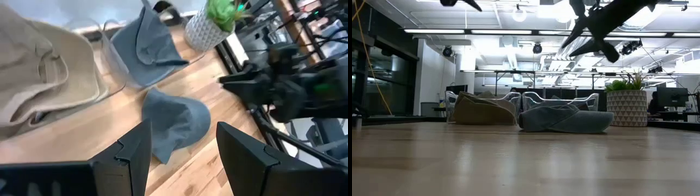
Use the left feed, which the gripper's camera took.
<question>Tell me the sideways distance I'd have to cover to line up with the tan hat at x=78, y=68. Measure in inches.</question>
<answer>8.8 in to the left.</answer>
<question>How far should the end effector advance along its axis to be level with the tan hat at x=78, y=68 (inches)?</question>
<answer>11.3 in.</answer>
